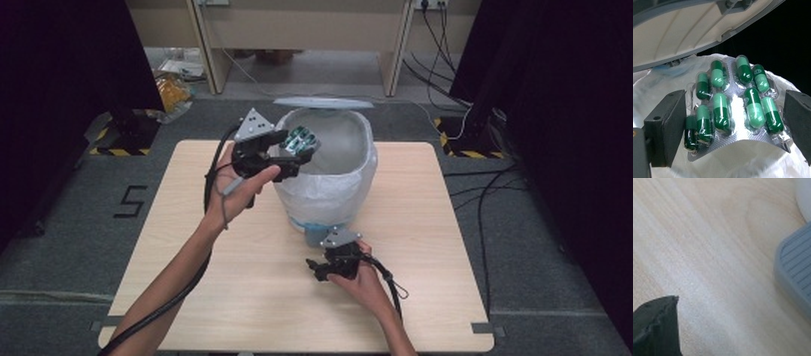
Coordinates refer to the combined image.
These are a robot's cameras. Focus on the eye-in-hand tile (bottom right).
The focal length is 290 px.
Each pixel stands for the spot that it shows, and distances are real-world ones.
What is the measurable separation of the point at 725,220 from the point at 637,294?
0.194ft

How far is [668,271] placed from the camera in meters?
0.137

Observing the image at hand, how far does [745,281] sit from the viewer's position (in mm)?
132

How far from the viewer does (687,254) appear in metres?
0.143

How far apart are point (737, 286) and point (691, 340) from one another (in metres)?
0.032

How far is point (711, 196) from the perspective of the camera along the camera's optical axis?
168mm

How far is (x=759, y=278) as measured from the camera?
0.133 metres

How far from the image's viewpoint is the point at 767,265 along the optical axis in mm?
138

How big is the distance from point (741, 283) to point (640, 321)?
0.065 m

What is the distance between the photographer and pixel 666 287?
0.131 metres

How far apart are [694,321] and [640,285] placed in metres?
0.030

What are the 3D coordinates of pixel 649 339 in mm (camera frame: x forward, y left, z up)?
(70, 17, -17)

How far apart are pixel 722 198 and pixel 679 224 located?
0.030 m

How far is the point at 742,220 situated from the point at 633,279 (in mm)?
63

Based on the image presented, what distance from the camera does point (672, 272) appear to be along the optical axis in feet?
0.446

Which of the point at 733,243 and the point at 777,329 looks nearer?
the point at 777,329

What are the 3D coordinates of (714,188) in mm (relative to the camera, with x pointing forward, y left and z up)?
(173, 4, 45)

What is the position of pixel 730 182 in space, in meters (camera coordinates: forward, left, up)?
(0.176, -0.006, 0.049)

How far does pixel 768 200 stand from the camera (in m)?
0.166

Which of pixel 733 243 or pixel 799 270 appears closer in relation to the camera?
pixel 799 270
